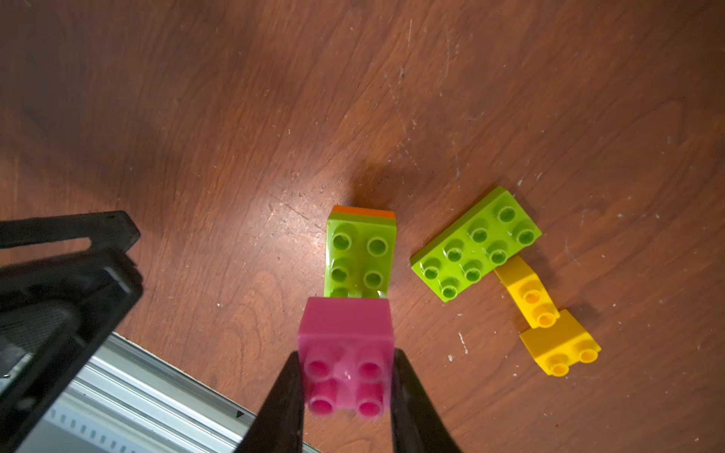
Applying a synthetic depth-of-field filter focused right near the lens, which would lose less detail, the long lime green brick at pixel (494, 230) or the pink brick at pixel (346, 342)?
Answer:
the pink brick
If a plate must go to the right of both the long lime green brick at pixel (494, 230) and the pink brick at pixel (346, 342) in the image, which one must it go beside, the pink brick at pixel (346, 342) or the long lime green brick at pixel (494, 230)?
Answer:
the long lime green brick
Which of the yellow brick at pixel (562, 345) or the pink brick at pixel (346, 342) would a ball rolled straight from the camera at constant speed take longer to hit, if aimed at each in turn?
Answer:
the yellow brick
